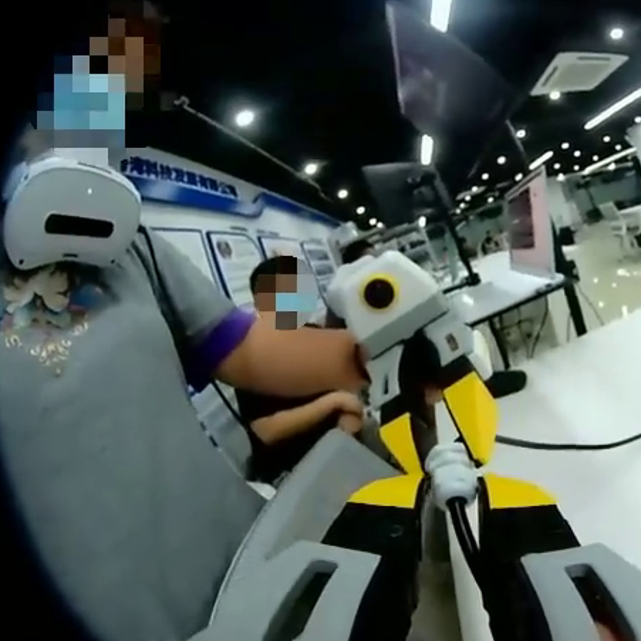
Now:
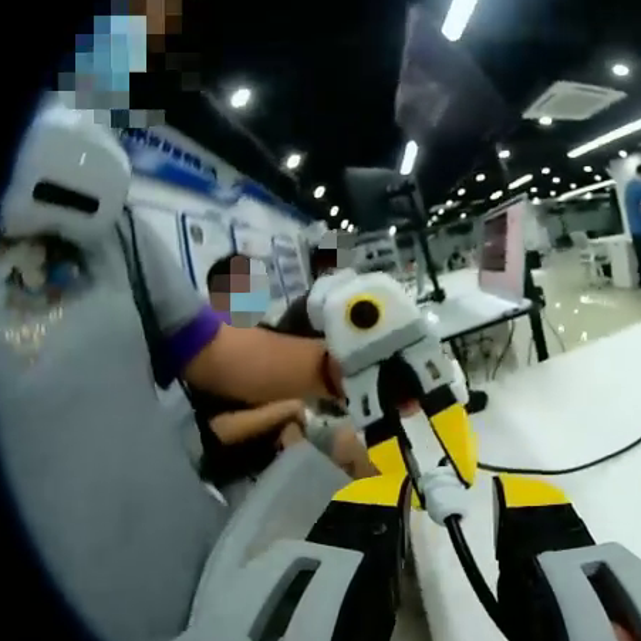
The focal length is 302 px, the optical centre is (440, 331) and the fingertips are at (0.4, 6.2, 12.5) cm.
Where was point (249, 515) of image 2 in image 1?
[276, 511]
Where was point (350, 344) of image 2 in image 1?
[369, 326]
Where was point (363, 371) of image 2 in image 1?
[386, 352]
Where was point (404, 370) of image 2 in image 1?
[427, 347]
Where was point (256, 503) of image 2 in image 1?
[285, 498]
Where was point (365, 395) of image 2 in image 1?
[386, 375]
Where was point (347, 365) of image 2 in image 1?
[370, 348]
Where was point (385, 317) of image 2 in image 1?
[401, 295]
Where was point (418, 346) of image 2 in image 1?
[439, 321]
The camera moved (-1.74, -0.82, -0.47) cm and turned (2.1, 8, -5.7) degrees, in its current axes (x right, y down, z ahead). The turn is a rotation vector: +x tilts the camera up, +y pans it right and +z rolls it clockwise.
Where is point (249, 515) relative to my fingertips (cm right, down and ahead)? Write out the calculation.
Match in image 1: (276, 511)
Lens distortion: too large to triangulate
Depth by eye: about 19.5 cm
Right of the camera: about -17.4 cm
Down from the camera: about 16.7 cm
Offset = (right, down, depth) - fingertips = (-17.4, 16.7, 19.5) - (0.4, 6.2, 12.5) = (-17.8, 10.5, 7.0) cm
Would the fingertips close on that exact spot? no
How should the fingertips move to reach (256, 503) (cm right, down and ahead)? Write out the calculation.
Match in image 1: (285, 498)
Lens distortion: too large to triangulate
Depth by eye: about 21.2 cm
Right of the camera: about -17.5 cm
Down from the camera: about 16.4 cm
Offset = (right, down, depth) - fingertips = (-17.5, 16.4, 21.2) - (0.4, 6.2, 12.5) = (-17.9, 10.2, 8.7) cm
Would the fingertips close on that exact spot? no
